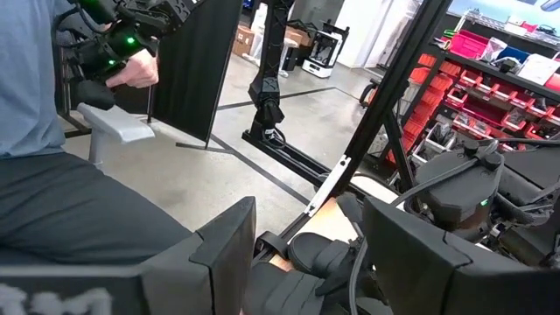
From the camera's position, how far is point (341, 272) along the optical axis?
340 millimetres

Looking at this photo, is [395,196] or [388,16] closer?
[395,196]

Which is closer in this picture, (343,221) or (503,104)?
(343,221)

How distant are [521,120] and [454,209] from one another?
79.34 inches

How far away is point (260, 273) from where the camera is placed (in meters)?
0.408

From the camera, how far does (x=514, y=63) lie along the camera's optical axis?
1.703m

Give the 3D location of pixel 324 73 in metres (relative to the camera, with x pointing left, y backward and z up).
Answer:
(-0.789, -5.229, 1.605)

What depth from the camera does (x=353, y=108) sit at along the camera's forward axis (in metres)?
4.313

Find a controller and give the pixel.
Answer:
[122, 52]

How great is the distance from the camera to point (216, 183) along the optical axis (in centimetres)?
190.3

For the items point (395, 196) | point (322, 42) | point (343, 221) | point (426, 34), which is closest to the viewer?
point (426, 34)

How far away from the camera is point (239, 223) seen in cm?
8.0

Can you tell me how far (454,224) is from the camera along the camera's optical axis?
10.73 inches

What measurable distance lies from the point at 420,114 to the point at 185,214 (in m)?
1.950

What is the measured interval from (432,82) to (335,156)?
1.022 meters

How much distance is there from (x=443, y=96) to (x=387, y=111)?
6.208ft

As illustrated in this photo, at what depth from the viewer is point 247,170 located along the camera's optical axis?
2.150 meters

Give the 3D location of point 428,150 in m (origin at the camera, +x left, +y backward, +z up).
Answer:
(-1.087, -2.100, 0.072)
